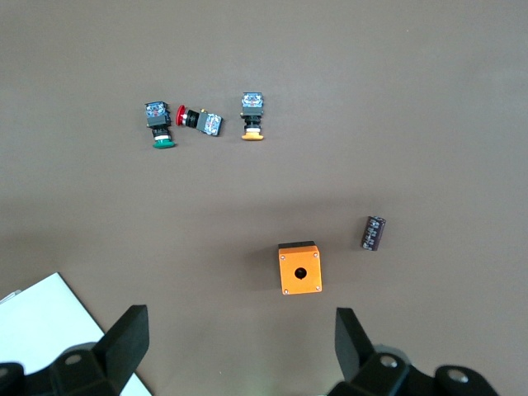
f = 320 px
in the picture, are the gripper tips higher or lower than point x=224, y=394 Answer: Higher.
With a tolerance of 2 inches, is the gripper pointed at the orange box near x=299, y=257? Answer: No.
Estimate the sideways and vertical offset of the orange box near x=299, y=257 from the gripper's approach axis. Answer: 3 inches to the right / 4 inches down.
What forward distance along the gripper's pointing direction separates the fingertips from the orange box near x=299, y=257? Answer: About 16 inches.
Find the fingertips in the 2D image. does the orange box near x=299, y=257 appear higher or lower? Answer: Higher.
